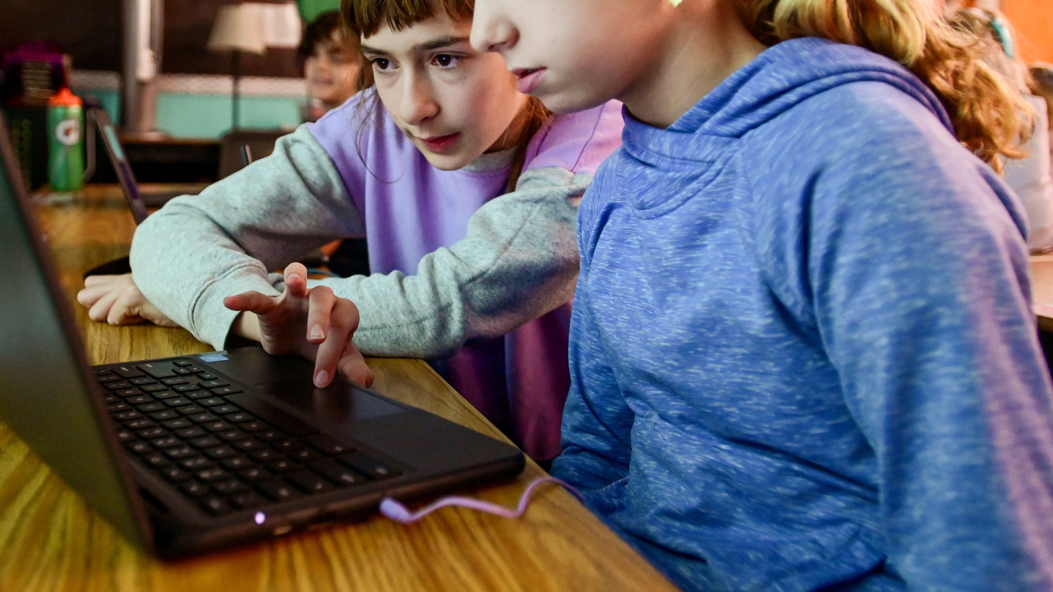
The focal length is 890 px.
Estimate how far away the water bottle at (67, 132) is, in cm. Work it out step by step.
Edges: (65, 86), (65, 191)
Actual size ≈ 27.0 cm
Size in pixels = 191 - 86 = 105 px
Depth = focal length · actual size / size in pixels = 890 · 27.0 / 105 = 228.9 cm
